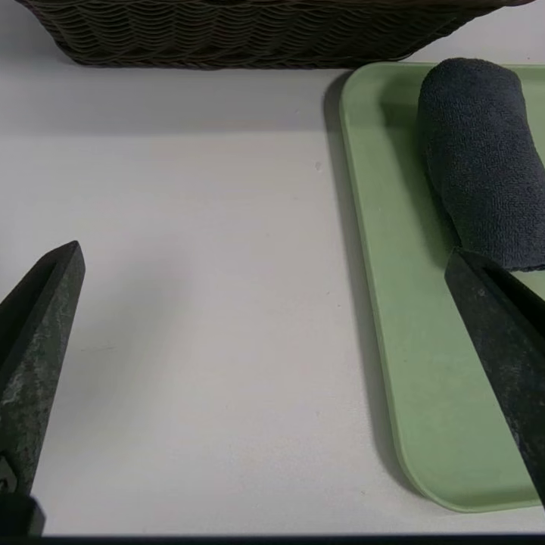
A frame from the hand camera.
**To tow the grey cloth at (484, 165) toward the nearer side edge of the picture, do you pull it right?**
yes

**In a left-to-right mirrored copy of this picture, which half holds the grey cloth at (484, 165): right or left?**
left

